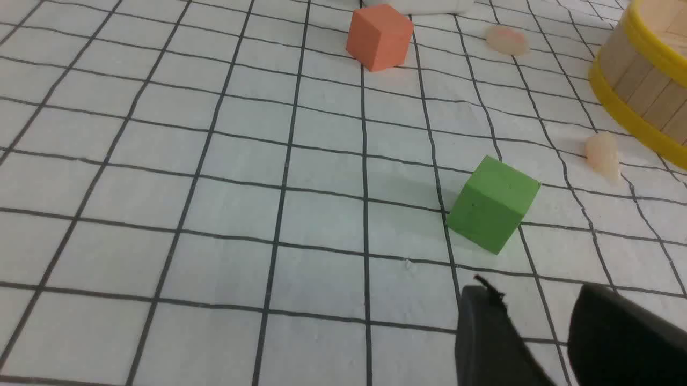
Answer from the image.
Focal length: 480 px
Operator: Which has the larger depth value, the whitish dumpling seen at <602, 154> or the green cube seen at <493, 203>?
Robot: the whitish dumpling
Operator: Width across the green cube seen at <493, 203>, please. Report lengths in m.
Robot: 0.034 metres
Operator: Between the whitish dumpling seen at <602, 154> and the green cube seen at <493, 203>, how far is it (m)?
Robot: 0.162 metres
